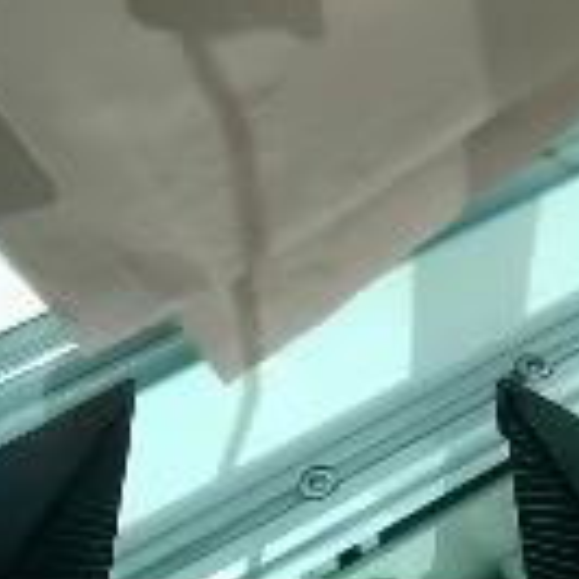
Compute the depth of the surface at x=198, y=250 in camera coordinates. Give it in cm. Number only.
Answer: 20.7
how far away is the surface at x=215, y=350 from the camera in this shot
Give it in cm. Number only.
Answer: 22.3
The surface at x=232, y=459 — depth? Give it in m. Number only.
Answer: 0.244
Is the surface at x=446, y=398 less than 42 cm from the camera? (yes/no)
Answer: yes
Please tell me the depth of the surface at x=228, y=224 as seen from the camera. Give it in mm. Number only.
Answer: 207
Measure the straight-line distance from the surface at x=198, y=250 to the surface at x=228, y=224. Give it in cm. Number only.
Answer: 0.8
